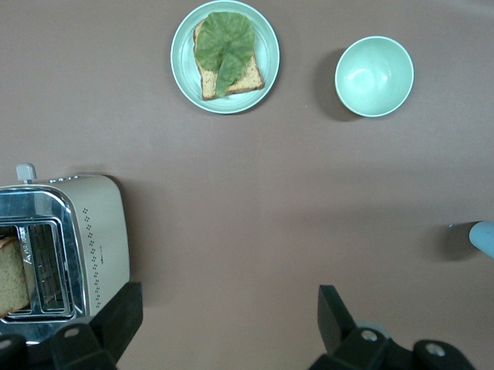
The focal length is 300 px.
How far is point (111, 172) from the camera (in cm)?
60.4
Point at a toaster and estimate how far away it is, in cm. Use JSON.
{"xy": [65, 221], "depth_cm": 43.4}
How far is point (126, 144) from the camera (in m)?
0.595
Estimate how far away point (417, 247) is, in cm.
61.1
